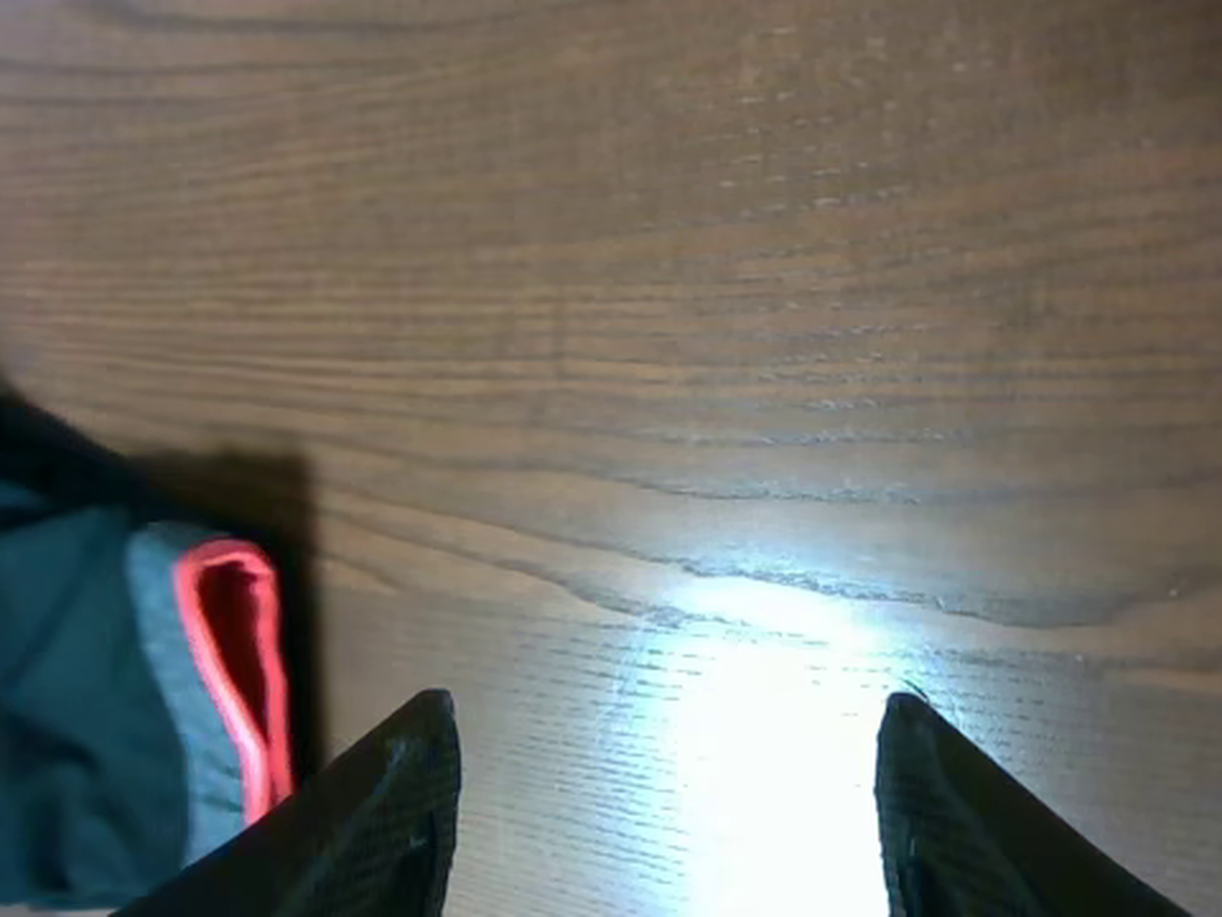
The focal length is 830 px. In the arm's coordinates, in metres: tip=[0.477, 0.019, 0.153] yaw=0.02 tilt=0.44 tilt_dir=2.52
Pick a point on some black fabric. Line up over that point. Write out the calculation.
Black fabric: pixel (34, 801)
Spot straight below the gripper: (867, 488)
Error right in the picture: about -0.369 m
Error up in the picture: about -0.173 m
Picture right, in the arm's axes = (cos(yaw), sin(yaw)) = (cos(0.02), sin(0.02)) = (1.000, 0.020)
Picture up, in the arm's axes = (-sin(yaw), cos(yaw)) = (-0.020, 1.000)
Move = error right * picture right + error up * picture up = -0.369 * (1.000, 0.020) + (-0.173) * (-0.020, 1.000) = (-0.366, -0.180) m
Goal = tip + move = (0.477, 0.019) + (-0.366, -0.180) = (0.111, -0.161) m
Distance to move = sqrt((-0.366)^2 + (-0.180)^2) = 0.408 m
Already lined up (within 0.02 m)? 0.408 >= 0.02, so no
